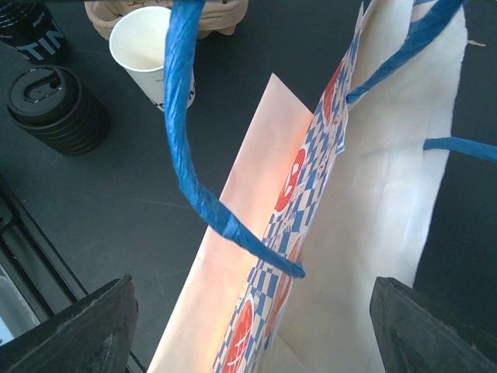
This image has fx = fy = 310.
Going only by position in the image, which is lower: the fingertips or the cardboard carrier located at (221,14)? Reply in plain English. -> In the image, the fingertips appear lower than the cardboard carrier located at (221,14).
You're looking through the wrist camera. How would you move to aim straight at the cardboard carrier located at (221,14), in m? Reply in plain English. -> Go 0.041m left and 0.103m up.
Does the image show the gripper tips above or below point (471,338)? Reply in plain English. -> In the image, the gripper tips are above point (471,338).
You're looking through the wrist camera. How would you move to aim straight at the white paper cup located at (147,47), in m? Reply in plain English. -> Go 0.130m left and 0.065m up.
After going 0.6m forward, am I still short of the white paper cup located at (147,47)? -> No.
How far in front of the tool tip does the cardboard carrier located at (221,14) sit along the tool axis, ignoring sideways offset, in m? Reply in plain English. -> 0.387m from the fingertips.
